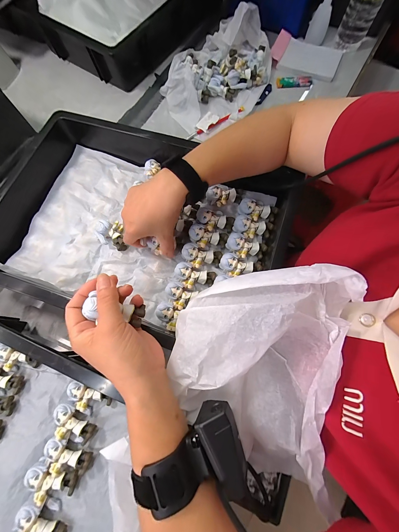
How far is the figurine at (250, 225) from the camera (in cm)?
35.6
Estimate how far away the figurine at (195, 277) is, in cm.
33.2
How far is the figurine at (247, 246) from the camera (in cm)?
34.8
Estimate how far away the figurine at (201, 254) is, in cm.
34.1
